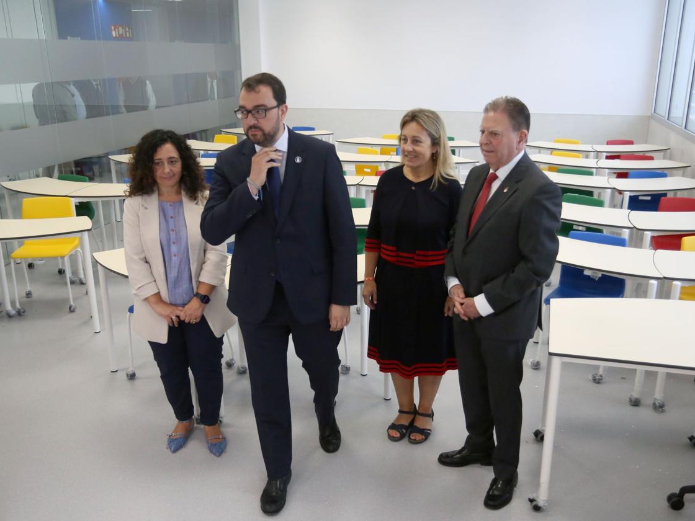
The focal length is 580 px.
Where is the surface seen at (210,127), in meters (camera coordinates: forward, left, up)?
(9.86, 2.31, 2.24)

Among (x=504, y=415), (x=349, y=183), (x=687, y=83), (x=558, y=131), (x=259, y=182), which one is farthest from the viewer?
(x=558, y=131)

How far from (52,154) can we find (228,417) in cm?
426

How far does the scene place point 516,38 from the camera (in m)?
10.0

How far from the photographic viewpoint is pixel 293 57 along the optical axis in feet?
36.6

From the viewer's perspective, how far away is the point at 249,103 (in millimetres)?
2095

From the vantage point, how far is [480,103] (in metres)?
10.4

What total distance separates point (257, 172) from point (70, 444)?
2.07m

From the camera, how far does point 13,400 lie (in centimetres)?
362

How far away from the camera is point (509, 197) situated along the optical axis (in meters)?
2.30

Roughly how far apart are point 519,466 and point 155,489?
1.79m

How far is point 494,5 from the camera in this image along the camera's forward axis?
9.96 m

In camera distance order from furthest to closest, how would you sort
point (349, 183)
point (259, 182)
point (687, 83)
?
point (687, 83), point (349, 183), point (259, 182)

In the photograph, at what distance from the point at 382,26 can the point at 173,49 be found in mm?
3914

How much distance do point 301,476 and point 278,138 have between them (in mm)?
1659

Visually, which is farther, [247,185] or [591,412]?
[591,412]

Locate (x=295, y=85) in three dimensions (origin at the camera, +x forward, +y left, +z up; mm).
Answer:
(11258, 1009, 3377)

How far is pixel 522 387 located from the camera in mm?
3697

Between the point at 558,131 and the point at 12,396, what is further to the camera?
the point at 558,131

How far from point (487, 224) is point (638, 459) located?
1620mm

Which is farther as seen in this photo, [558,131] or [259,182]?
[558,131]

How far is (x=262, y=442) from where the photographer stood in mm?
2633

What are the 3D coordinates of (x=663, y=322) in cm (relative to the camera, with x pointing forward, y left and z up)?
(259, -141, -28)
